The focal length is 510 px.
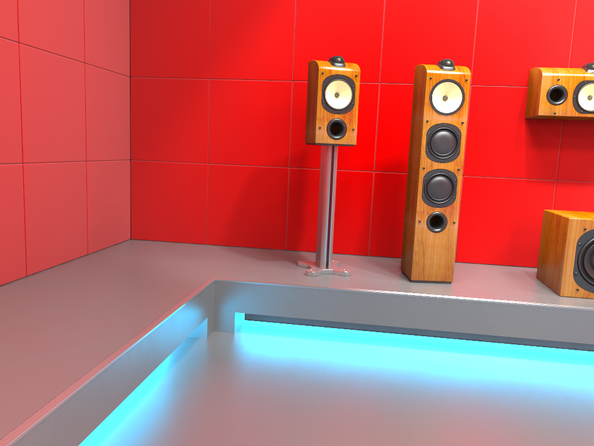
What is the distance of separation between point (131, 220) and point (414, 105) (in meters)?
1.86

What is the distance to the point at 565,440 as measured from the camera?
1.60 meters

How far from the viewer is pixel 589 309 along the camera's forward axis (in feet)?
7.07

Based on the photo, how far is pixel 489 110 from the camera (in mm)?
2849

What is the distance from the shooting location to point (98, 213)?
9.39 ft

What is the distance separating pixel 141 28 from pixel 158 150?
725 millimetres

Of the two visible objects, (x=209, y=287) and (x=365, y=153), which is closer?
(x=209, y=287)

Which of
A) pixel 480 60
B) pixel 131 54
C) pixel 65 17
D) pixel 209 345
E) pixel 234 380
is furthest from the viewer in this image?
pixel 131 54

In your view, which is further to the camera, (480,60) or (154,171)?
(154,171)

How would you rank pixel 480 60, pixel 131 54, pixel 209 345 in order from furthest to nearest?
1. pixel 131 54
2. pixel 480 60
3. pixel 209 345

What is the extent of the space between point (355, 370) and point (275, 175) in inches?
54.8

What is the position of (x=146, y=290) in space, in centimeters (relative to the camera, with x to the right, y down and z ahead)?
(-63, 28, 215)

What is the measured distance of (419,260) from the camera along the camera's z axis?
246 cm

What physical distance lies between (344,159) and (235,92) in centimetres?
75

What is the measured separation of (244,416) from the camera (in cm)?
167

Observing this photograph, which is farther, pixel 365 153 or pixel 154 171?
pixel 154 171

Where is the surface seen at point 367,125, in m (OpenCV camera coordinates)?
(0.40, -0.56, 2.96)

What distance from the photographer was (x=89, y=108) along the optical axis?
2.70 meters

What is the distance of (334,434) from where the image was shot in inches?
62.3

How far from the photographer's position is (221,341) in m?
2.29

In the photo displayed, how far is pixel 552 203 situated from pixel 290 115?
1.56 meters

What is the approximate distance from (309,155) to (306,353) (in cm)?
127

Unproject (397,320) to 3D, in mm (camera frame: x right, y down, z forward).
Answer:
(446, 433, 2280)
